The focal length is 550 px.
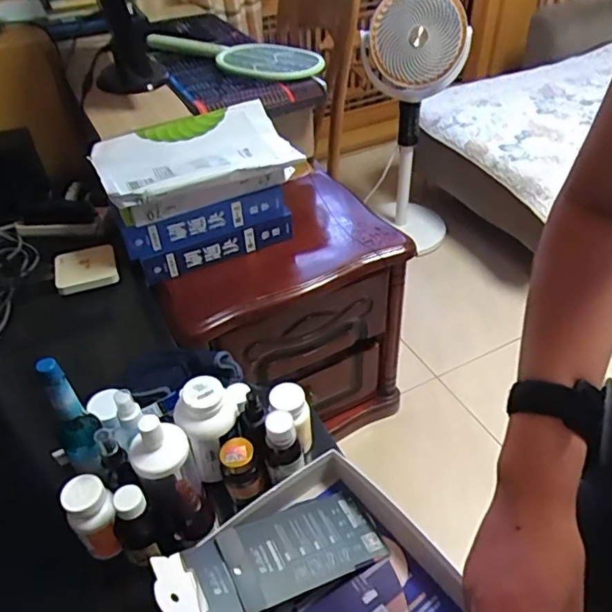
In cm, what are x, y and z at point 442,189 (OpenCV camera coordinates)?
(50.5, -43.1, 203.6)

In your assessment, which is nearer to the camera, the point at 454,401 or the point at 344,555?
the point at 344,555

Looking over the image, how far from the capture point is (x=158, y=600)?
52.6 centimetres

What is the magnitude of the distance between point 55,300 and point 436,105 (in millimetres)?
1457

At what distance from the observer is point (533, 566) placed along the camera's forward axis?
0.361 metres

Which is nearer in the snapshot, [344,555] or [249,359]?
[344,555]

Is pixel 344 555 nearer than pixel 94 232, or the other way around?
pixel 344 555

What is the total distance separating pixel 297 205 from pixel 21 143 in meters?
0.579

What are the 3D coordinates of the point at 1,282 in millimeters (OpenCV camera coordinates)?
(-544, -43, 982)

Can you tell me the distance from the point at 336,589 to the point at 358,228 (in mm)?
741

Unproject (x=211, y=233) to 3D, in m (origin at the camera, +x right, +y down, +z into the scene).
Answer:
(-0.179, -0.138, 1.037)

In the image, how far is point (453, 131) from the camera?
1.838 meters

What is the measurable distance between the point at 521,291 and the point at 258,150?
1104 millimetres

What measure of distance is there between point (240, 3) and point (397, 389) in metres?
1.439

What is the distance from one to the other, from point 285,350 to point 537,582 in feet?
2.577

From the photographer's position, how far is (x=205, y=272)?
42.42 inches

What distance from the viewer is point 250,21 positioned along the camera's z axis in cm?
197.1

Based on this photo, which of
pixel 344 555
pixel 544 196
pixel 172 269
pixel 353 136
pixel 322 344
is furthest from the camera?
pixel 353 136

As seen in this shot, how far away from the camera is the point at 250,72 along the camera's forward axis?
1.261 meters

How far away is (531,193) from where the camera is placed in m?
1.593

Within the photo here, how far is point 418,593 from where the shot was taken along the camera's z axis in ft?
1.941

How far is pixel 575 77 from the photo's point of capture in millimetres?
2027

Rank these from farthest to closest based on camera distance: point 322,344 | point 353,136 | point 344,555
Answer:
point 353,136 → point 322,344 → point 344,555
